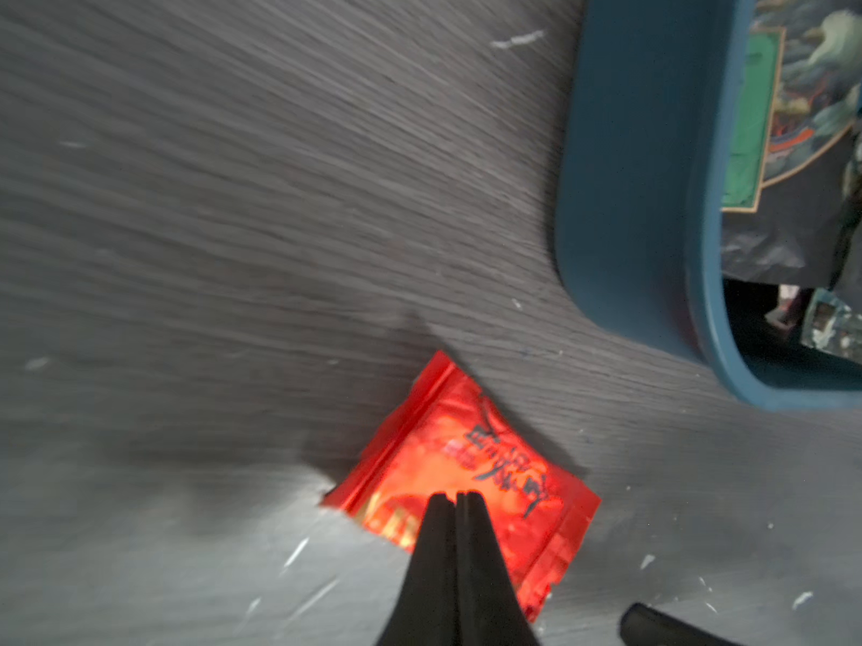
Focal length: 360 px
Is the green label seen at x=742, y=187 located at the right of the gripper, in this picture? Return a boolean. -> True
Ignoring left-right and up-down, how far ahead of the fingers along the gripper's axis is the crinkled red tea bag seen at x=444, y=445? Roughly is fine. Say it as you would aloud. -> One inch.
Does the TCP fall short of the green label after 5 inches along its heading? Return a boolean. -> False
